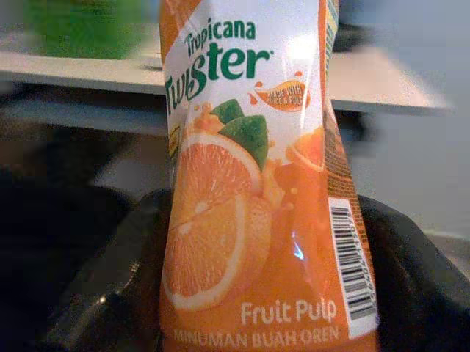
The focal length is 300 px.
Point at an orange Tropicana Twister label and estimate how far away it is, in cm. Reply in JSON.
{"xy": [268, 271], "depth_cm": 5.7}
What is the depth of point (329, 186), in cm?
6.4
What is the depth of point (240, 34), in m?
0.07
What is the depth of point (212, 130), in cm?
6.7
